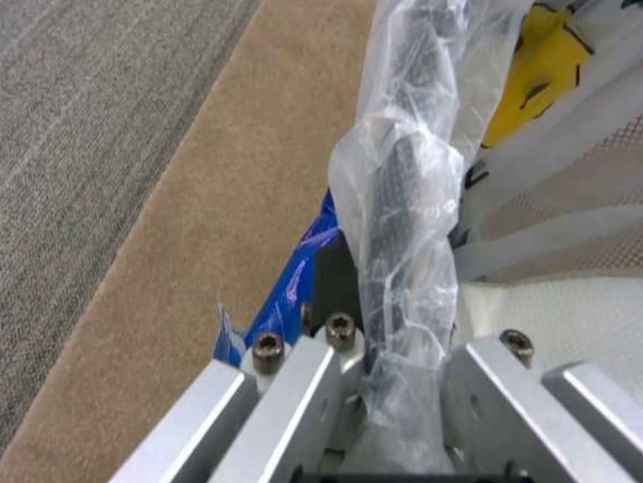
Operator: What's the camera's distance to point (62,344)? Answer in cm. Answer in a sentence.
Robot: Measured from the camera, point (62,344) is 39.9 cm away.
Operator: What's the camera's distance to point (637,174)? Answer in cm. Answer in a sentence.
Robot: Measured from the camera, point (637,174) is 17.4 cm away.
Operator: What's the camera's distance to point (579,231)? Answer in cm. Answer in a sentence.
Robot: Measured from the camera, point (579,231) is 20.2 cm away.
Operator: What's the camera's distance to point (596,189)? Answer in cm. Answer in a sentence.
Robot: Measured from the camera, point (596,189) is 19.0 cm away.
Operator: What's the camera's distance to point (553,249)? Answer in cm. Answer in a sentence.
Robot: Measured from the camera, point (553,249) is 21.5 cm away.
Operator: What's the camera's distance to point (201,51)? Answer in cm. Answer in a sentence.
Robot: Measured from the camera, point (201,51) is 59.3 cm away.
